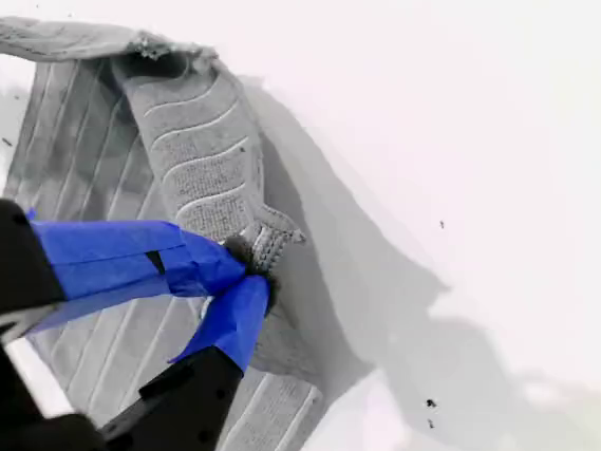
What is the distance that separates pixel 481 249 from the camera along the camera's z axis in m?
0.188

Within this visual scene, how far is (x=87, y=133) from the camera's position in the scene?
271mm

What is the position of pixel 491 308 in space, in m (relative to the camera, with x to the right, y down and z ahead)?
(0.075, 0.033, 0.187)

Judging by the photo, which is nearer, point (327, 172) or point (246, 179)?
point (246, 179)

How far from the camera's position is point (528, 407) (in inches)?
7.20

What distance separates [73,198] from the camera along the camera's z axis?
286mm

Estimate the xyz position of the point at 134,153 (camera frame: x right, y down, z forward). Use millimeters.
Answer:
(-87, -38, 252)

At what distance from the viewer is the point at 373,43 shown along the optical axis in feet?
0.657

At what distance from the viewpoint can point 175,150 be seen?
172 millimetres

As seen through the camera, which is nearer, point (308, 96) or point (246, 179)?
point (246, 179)

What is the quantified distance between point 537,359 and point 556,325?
15mm

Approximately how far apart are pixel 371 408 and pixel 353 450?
24mm

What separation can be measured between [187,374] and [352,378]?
13.9 cm

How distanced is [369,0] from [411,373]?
0.158m

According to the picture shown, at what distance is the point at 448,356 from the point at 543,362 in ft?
0.114

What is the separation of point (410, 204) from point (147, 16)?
0.180 m

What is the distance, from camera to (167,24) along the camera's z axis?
0.257 metres

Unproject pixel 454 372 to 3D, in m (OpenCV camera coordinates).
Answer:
(0.063, 0.060, 0.195)

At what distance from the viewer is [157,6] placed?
258mm

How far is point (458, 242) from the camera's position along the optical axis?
192 mm
